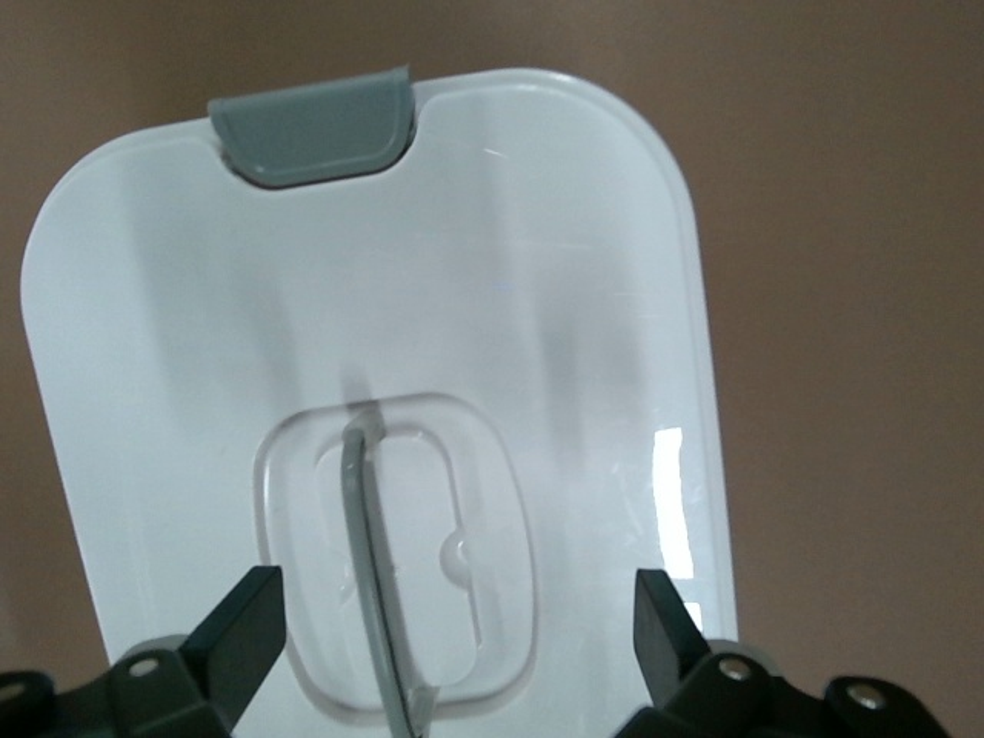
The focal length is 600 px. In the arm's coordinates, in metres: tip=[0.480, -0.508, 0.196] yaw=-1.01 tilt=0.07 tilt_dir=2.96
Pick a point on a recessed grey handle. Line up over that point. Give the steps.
Recessed grey handle: at (372, 571)
Where the gripper would land: (474, 529)
Error right in the picture ≈ -0.038 m
Error up in the picture ≈ -0.017 m
Picture right, in the arm's axes = (cos(yaw), sin(yaw)) = (cos(-1.01), sin(-1.01)) = (0.532, -0.847)
Picture up, in the arm's axes = (-sin(yaw), cos(yaw)) = (0.847, 0.532)
Move = error right × picture right + error up × picture up = -0.038 × (0.532, -0.847) + (-0.017) × (0.847, 0.532) = (-0.035, 0.023) m
Goal = tip + move = (0.480, -0.508) + (-0.035, 0.023) = (0.445, -0.485) m
Length of the move = √((-0.035)² + 0.023²) = 0.042 m
Lined up already (within 0.02 m)? 0.042 ≥ 0.02, so no
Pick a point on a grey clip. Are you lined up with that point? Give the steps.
Grey clip: at (317, 123)
Where the gripper would land: (474, 529)
Error right in the picture ≈ -0.046 m
Error up in the picture ≈ 0.137 m
Picture right, in the arm's axes = (cos(yaw), sin(yaw)) = (cos(-1.01), sin(-1.01)) = (0.532, -0.847)
Picture up, in the arm's axes = (-sin(yaw), cos(yaw)) = (0.847, 0.532)
Move = error right × picture right + error up × picture up = -0.046 × (0.532, -0.847) + 0.137 × (0.847, 0.532) = (0.092, 0.112) m
Goal = tip + move = (0.480, -0.508) + (0.092, 0.112) = (0.572, -0.396) m
Length of the move = √(0.092² + 0.112²) = 0.145 m
Lined up (within 0.02 m)? 0.145 ≥ 0.02, so no
